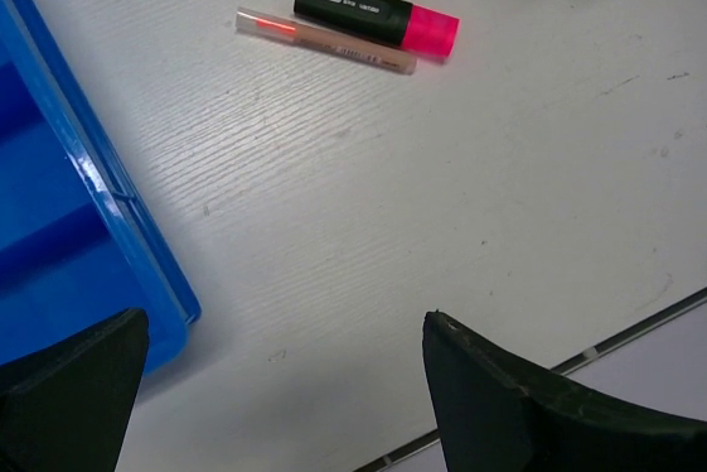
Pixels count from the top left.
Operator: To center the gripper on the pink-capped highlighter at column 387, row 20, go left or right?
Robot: Right
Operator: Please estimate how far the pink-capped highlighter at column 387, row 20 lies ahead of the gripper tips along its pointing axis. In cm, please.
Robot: 23.4 cm
